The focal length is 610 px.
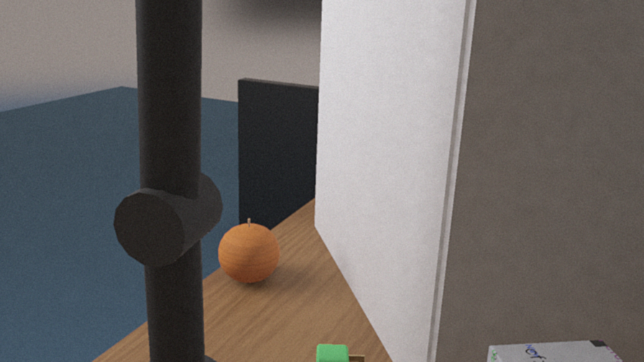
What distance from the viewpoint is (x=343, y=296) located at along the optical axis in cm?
70.7

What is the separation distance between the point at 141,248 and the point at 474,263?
253 millimetres

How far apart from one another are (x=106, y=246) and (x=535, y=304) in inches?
100.19

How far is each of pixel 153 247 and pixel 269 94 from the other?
2.332 meters

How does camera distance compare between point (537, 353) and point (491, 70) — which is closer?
point (537, 353)

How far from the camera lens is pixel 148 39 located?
0.397m

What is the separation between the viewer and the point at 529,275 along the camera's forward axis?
497 mm

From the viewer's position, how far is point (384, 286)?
0.609 meters

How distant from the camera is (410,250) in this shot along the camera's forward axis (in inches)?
21.13

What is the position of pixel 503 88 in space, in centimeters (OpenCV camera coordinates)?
(13.0, -6.6, 43.6)

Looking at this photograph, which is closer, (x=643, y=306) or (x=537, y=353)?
(x=537, y=353)

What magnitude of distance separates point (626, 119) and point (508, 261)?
0.142 meters

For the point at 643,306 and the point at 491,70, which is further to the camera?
the point at 643,306

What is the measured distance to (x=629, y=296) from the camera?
0.531 m

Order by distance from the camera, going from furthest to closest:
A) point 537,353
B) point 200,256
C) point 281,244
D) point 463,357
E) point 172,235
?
point 281,244, point 463,357, point 200,256, point 172,235, point 537,353

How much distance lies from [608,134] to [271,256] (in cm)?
38.8

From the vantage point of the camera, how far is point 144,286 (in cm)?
243.4

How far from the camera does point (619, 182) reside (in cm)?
48.8

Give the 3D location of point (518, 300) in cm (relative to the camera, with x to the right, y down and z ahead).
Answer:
(16.2, 9.9, 50.3)

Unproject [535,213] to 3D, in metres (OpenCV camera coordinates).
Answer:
(0.167, 0.026, 0.478)

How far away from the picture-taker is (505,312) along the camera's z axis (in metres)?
0.504

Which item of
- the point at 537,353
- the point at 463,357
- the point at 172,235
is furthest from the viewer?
the point at 463,357

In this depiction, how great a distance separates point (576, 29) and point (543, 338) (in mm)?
259
